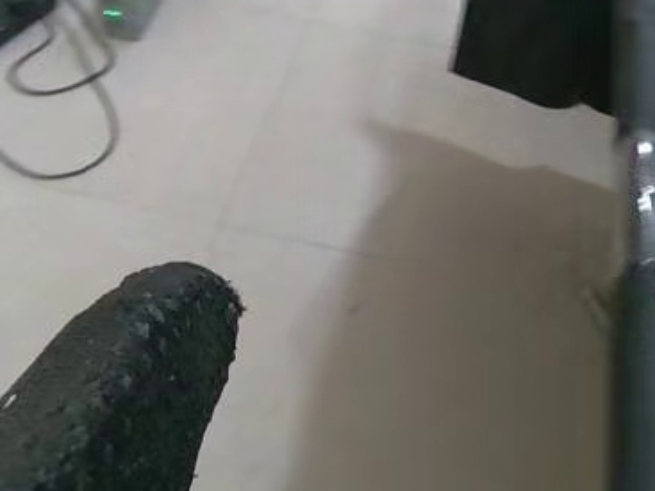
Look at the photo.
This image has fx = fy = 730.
Prompt: So how far away from us is the spot at pixel (309, 256) in this picture, in centimetres? Answer in a sentence.
Response: As far as I can tell, the spot at pixel (309, 256) is 104.3 centimeters from the camera.

Prompt: How far does the spot at pixel (13, 65) lie from the point of view of this shot, in centimetres? Answer in a sentence.
Response: In camera coordinates, the spot at pixel (13, 65) has a depth of 124.3 centimeters.

Prompt: Depth of the spot at pixel (243, 233) from the viewer, in centimetres? Answer in a sentence.
Response: The depth at the spot at pixel (243, 233) is 105.7 centimeters.

